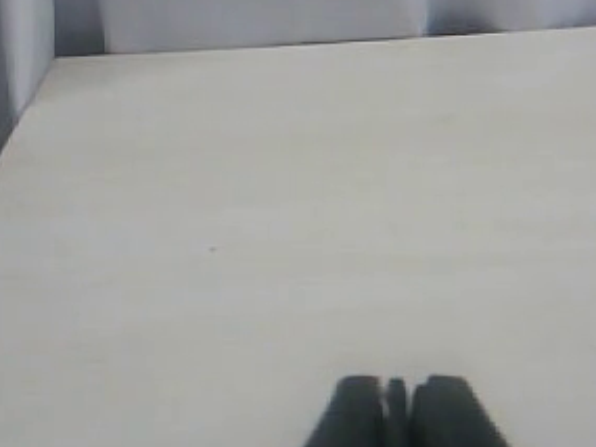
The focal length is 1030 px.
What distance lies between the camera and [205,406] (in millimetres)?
401

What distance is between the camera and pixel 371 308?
439 mm

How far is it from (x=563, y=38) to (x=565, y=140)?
137mm

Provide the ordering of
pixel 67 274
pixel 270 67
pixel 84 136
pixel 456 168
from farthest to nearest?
pixel 270 67 → pixel 84 136 → pixel 456 168 → pixel 67 274

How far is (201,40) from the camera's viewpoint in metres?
0.687

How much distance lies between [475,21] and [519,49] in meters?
0.042

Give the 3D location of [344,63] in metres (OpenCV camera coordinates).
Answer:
(0.029, -0.101, 0.651)

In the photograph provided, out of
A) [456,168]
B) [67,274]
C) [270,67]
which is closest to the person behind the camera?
[67,274]

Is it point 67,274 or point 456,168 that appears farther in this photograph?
point 456,168

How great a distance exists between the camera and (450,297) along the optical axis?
1.443ft

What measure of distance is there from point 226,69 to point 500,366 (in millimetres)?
328

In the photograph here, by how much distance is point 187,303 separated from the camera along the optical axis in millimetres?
457

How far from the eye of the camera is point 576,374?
39.0 cm

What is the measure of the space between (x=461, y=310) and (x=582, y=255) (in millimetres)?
67

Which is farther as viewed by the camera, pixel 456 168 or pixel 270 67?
pixel 270 67

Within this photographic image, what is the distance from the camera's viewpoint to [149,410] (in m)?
0.402

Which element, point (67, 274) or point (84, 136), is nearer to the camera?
point (67, 274)

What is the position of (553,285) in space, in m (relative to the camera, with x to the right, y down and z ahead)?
(0.111, 0.027, 0.439)

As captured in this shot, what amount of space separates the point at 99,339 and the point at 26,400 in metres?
0.040

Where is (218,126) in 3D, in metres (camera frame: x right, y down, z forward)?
(-0.045, -0.056, 0.597)

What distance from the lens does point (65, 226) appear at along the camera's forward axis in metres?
0.523

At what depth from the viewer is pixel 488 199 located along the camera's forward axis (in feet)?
1.646

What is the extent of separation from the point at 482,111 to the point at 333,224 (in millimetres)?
136
